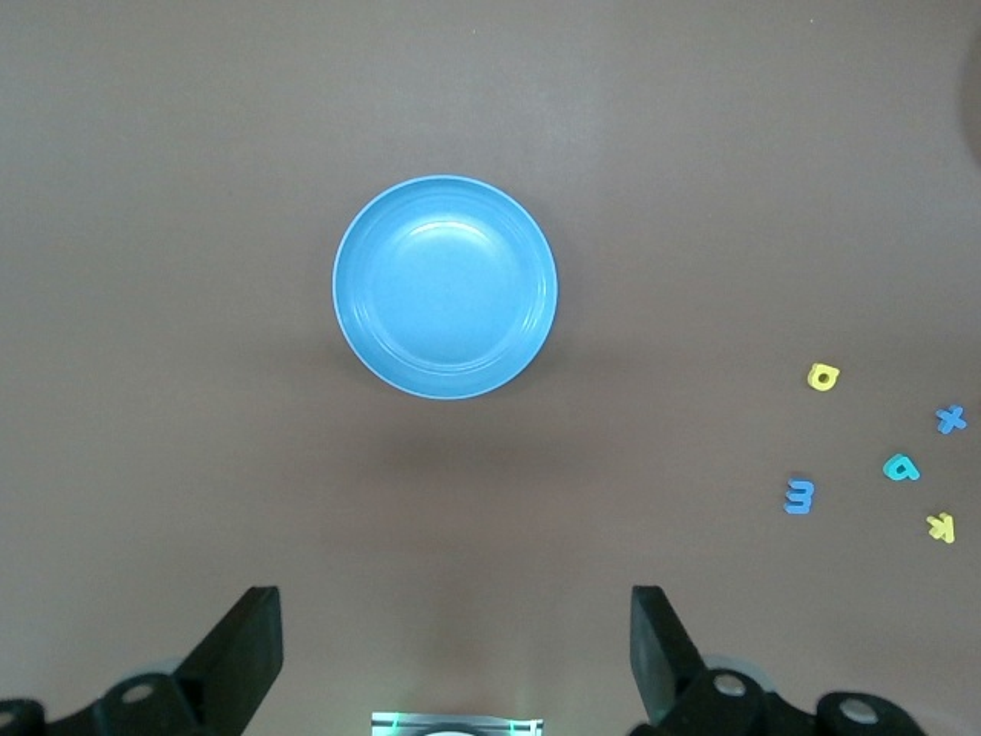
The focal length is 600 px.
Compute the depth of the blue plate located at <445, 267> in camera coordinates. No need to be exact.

0.54 meters

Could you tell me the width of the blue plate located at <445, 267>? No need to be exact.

0.20 meters

